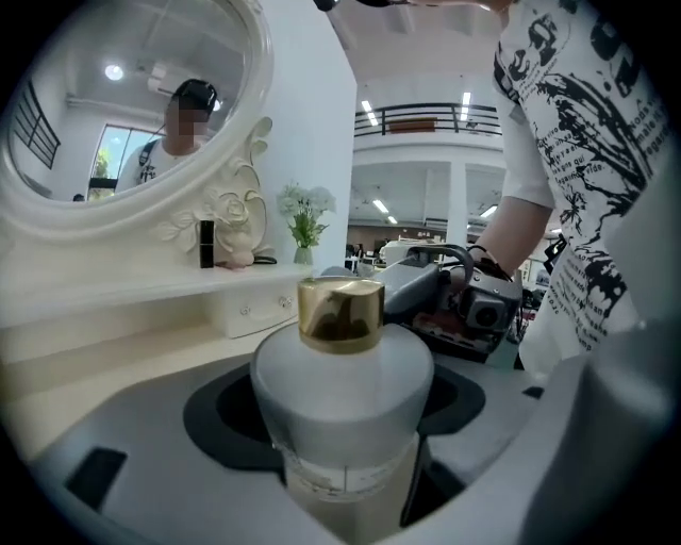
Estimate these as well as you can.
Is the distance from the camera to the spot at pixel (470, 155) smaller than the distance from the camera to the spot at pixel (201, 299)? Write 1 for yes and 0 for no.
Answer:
0
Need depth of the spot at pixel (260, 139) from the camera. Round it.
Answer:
26cm
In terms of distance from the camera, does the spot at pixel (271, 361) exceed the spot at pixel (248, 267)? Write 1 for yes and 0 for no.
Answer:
0
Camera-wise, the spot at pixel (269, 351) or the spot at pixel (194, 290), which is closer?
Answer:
The spot at pixel (269, 351)
